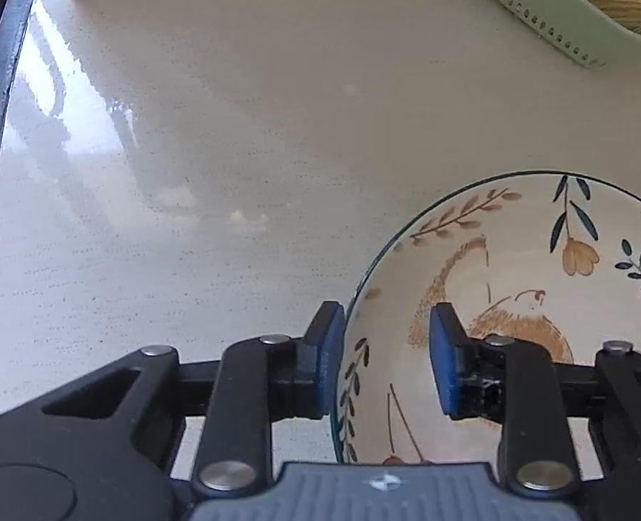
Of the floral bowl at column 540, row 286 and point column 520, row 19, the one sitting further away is point column 520, row 19.
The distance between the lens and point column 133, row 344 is 239 millimetres.
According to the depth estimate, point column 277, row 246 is 260 millimetres from the camera.
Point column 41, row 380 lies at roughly 229 millimetres from the camera.
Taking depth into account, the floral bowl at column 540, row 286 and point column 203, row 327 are 152 millimetres apart.
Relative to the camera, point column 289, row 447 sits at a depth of 230 millimetres.
